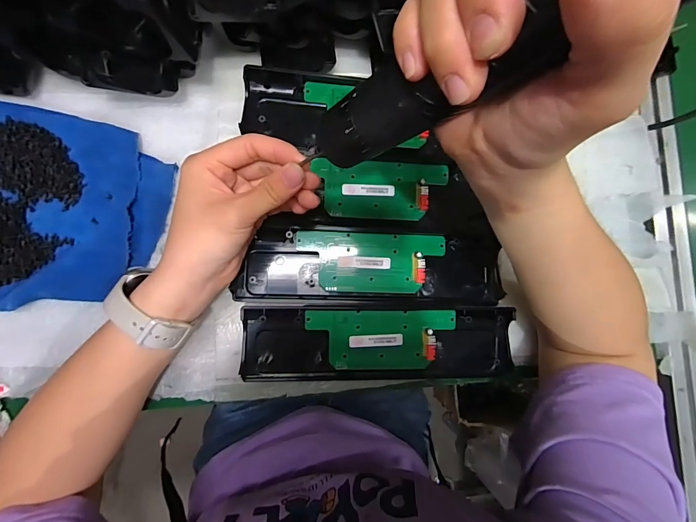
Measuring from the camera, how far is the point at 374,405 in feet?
1.522

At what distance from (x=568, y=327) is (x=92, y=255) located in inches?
15.46

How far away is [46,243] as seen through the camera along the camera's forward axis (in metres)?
0.294

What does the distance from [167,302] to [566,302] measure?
0.916ft

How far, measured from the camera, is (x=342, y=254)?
12.36 inches

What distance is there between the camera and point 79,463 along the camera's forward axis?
25.4cm

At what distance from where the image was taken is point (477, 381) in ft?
1.111

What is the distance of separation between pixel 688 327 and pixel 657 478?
214mm

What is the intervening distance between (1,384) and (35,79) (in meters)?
0.263

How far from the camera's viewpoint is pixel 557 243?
0.199 metres

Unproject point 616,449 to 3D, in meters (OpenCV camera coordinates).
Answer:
(0.170, 0.120, 0.218)

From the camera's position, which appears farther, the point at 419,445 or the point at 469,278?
the point at 419,445

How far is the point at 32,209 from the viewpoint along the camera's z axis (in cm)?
29.6

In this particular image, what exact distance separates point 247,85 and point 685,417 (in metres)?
0.545

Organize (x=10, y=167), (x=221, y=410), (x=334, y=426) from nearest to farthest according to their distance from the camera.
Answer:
(x=10, y=167) → (x=334, y=426) → (x=221, y=410)

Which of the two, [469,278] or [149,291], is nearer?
[149,291]

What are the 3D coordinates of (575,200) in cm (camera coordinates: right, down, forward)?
(12.5, -3.3, 18.8)

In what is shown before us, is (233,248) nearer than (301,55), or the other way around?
(233,248)

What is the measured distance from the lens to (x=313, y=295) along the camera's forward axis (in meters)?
0.316

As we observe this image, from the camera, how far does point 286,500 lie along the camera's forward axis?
0.293 m

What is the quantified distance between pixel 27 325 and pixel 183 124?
21.9 centimetres

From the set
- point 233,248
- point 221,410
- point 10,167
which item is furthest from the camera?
point 221,410

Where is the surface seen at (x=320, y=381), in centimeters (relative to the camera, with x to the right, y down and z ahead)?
(-2.6, 11.3, 32.1)
